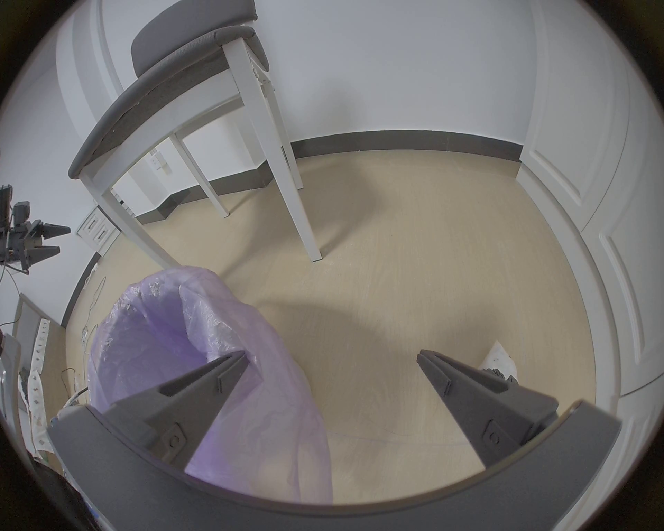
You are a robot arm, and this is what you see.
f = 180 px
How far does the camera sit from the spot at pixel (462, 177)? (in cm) That's 52.4cm.
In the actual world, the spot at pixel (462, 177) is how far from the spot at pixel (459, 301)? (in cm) The distance is about 50.8cm.
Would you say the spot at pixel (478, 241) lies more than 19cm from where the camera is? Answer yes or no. yes
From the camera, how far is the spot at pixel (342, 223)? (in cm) About 48.5cm.
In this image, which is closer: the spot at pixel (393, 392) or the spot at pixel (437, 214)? The spot at pixel (393, 392), it seems.
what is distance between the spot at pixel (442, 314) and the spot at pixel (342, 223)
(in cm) Roughly 33.2cm in a straight line.
